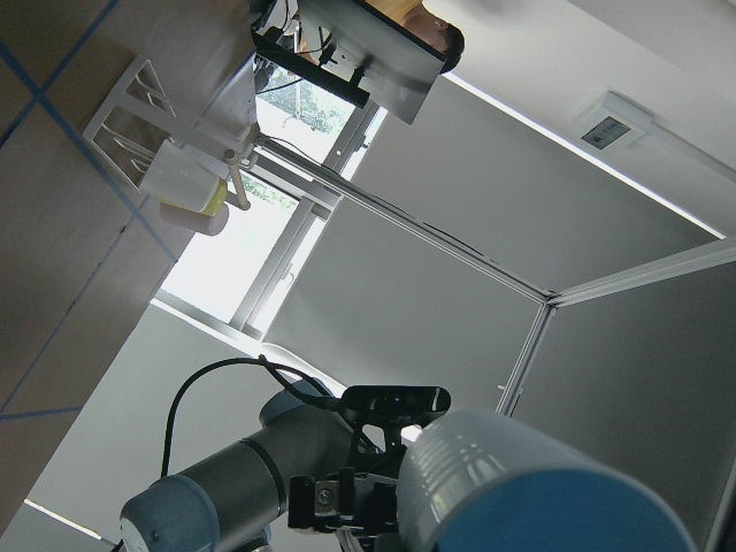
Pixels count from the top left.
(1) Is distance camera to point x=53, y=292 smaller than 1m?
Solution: Yes
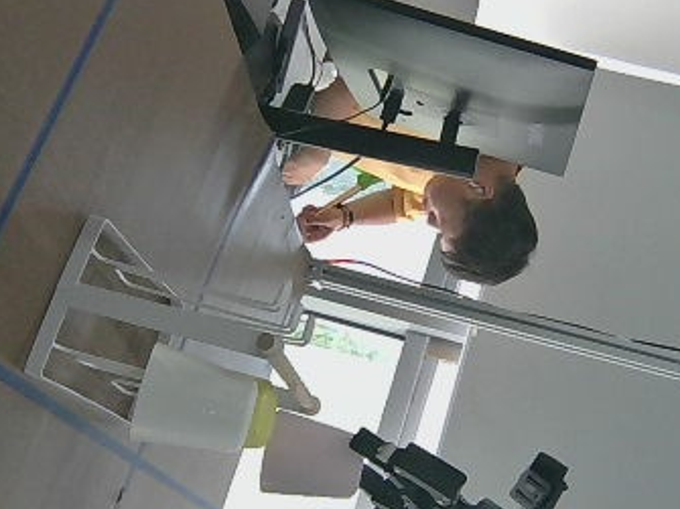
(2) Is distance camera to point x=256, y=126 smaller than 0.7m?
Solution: No
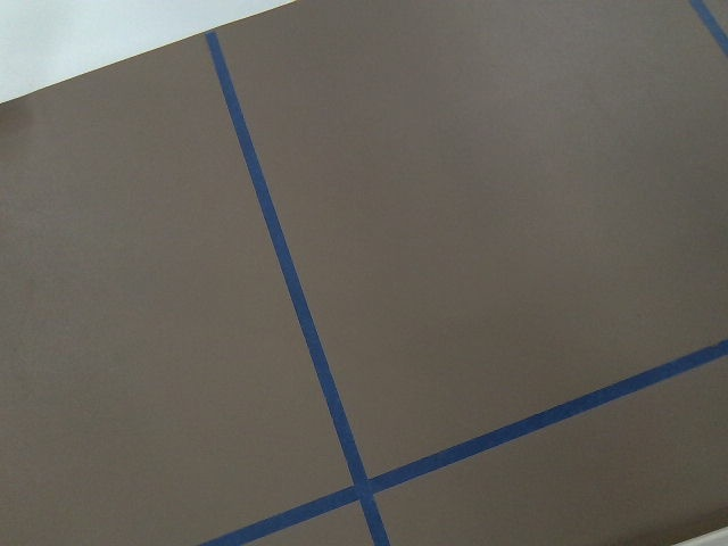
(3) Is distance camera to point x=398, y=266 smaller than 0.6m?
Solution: Yes
